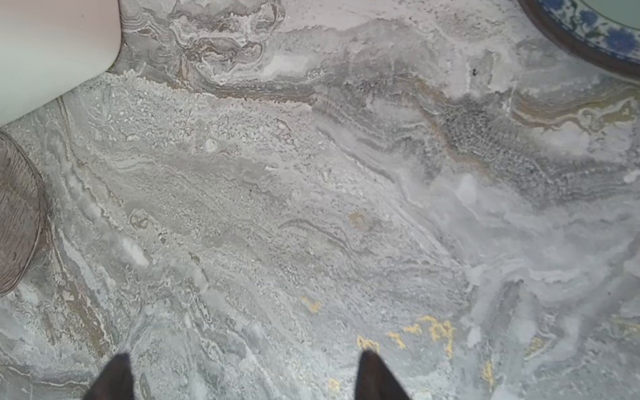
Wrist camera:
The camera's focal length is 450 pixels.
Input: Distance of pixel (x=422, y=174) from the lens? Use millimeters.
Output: Approximately 283 mm.
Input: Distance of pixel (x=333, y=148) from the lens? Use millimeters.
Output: Approximately 300 mm.
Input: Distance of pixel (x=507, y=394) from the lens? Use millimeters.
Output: Approximately 280 mm.
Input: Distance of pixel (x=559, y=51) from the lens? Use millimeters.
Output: Approximately 253 mm.
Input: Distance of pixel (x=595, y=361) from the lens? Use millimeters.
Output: Approximately 265 mm.
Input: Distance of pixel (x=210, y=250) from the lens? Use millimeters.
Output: Approximately 343 mm.
